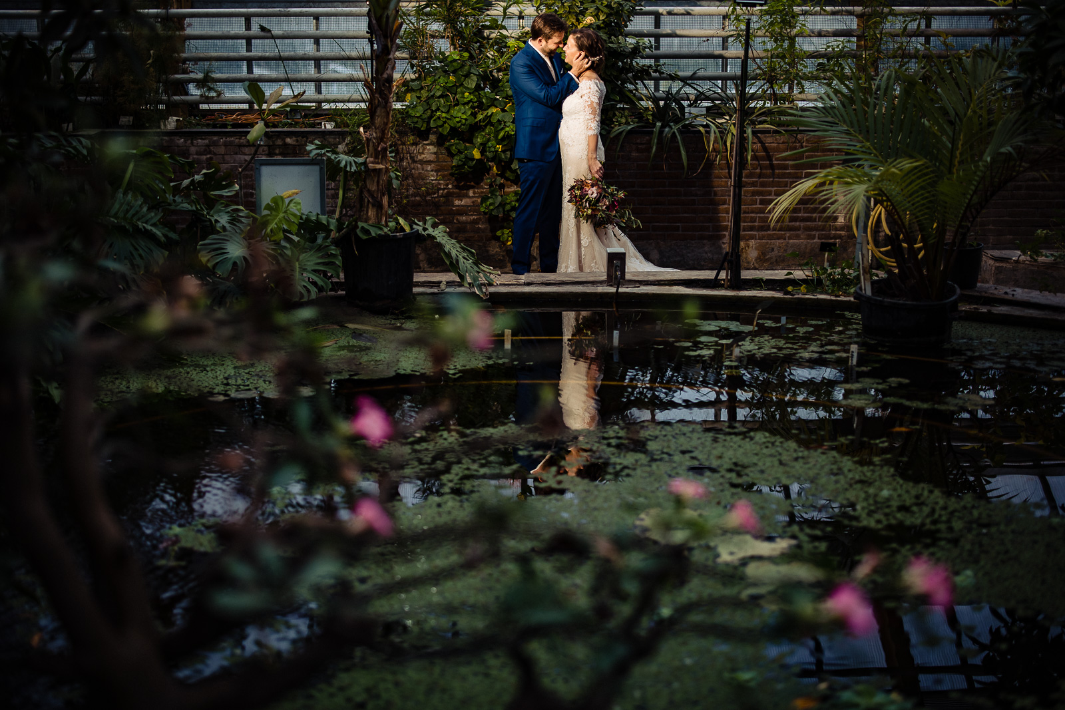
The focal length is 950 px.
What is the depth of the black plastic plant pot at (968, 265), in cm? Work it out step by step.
Edge pixels: (971, 242), (962, 289)
Physical size ≈ 33.9 cm
Apparent size = √((971 - 962)² + (289 - 242)²) = 48 px
Distance from the camera = focal length · physical size / apparent size = 950 · 33.9 / 48 = 670.9 cm
